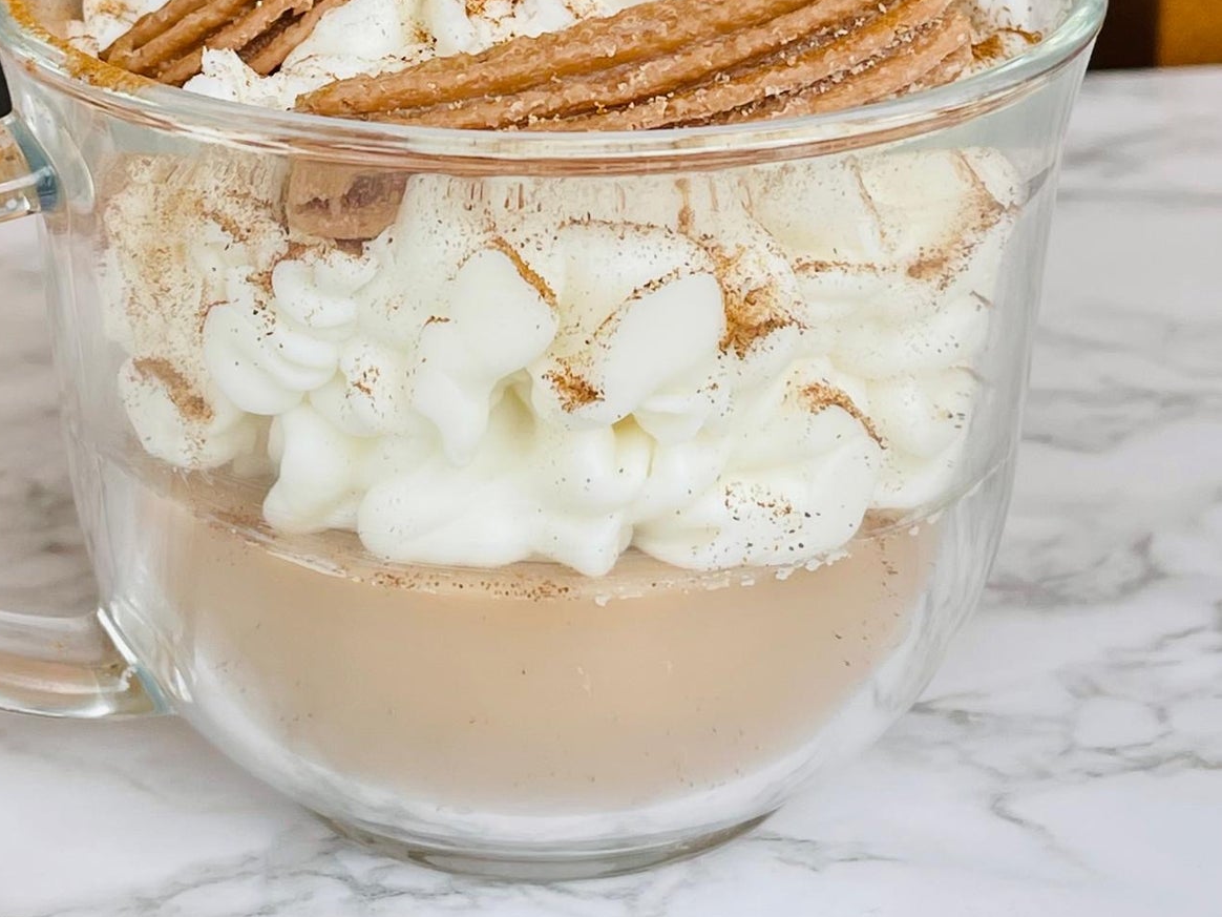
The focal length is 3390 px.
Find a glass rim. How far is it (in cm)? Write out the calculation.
Position in the image: (531, 147)
Edge pixels: (4, 55), (1096, 33)
Size in the image = sqrt((1096 - 4)**2 + (55 - 33)**2) = 1092 px
Actual size ~ 10.1 cm
Distance = focal length * actual size / size in the image = 3390 * 10.1 / 1092 = 31.4 cm
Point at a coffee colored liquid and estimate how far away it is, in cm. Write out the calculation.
Position in the image: (506, 657)
Edge pixels: (128, 632), (867, 674)
Size in the image = sqrt((867 - 128)**2 + (674 - 632)**2) = 740 px
Actual size ~ 7.3 cm
Distance = focal length * actual size / size in the image = 3390 * 7.3 / 740 = 33.4 cm
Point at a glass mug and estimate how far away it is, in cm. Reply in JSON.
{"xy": [445, 461], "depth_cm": 31.7}
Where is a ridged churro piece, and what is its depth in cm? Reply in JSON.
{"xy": [690, 43], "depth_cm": 32.9}
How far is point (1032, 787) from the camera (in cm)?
38.0
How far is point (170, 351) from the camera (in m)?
0.329
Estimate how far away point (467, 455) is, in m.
0.315
